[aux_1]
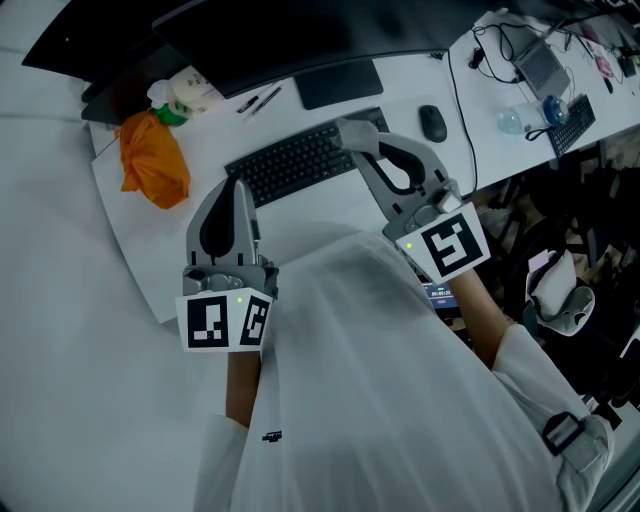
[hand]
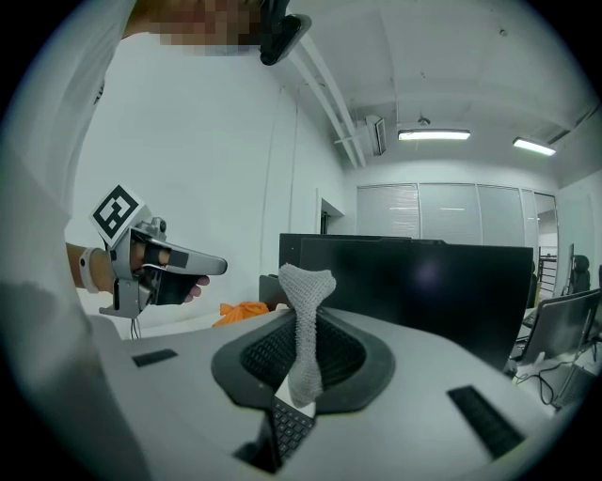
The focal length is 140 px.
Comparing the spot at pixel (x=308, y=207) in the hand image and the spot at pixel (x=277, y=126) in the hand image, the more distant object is the spot at pixel (x=308, y=207) in the hand image.
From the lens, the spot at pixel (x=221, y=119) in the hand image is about 26.0 inches away.
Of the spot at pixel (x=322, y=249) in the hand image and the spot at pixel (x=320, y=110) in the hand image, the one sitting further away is the spot at pixel (x=320, y=110) in the hand image.
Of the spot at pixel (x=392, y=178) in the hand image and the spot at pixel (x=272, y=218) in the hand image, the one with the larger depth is the spot at pixel (x=392, y=178) in the hand image.
